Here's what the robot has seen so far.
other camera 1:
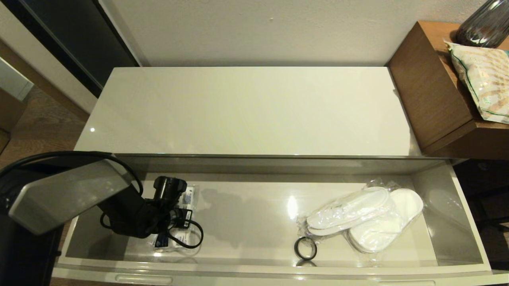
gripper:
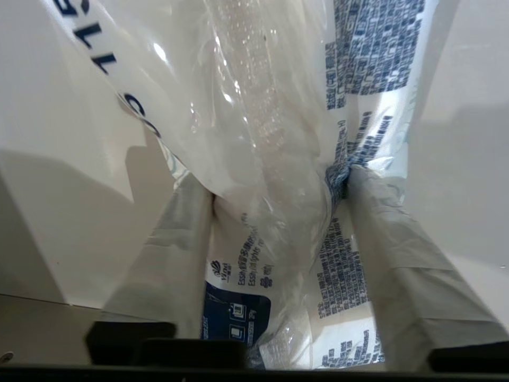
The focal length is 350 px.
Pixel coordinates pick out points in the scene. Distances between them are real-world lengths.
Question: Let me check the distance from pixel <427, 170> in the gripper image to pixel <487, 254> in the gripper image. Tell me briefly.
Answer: I'd say 4.6 centimeters.

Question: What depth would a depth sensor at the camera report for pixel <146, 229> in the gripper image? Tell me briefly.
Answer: 16.8 centimeters.

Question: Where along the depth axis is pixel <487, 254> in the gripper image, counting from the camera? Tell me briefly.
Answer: It's 13.6 centimeters away.

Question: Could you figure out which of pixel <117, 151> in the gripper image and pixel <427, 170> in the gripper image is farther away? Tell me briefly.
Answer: The farther one is pixel <117, 151> in the gripper image.

